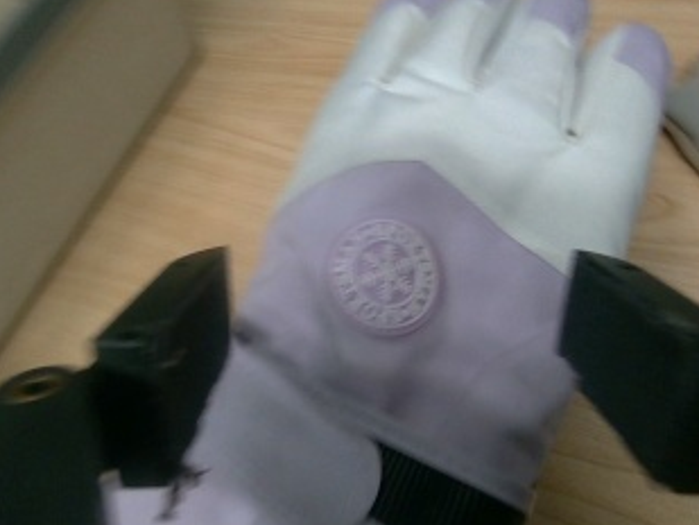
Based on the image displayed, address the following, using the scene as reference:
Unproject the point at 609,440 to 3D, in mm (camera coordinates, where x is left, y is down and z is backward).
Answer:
(-83, 57, -156)

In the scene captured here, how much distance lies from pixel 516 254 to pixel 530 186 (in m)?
0.02

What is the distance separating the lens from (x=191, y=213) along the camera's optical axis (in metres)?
0.24

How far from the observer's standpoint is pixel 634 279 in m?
0.08

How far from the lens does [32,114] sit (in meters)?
0.21

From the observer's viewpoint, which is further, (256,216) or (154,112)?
(154,112)

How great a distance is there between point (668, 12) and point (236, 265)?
22.8cm

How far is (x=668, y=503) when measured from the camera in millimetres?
145

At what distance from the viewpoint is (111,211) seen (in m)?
0.26

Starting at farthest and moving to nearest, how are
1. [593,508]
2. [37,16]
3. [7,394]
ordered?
1. [37,16]
2. [593,508]
3. [7,394]

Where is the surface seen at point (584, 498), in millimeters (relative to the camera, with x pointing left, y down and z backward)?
(-72, 73, -151)

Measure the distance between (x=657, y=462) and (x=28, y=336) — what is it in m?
0.26

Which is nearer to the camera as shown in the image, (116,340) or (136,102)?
(116,340)

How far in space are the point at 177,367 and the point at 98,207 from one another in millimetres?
224

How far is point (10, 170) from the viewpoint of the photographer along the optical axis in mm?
212

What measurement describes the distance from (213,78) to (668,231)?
243 millimetres

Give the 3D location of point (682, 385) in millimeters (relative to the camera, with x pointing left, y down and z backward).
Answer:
(-42, 16, -62)

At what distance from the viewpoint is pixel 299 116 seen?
25.5 cm

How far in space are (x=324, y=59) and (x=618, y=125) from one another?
0.17 metres

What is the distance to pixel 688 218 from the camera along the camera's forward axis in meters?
0.18

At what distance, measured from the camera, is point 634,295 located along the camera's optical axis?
7.4 centimetres

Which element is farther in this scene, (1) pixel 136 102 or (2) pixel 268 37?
(2) pixel 268 37

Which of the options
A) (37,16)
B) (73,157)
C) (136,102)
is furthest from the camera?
(136,102)
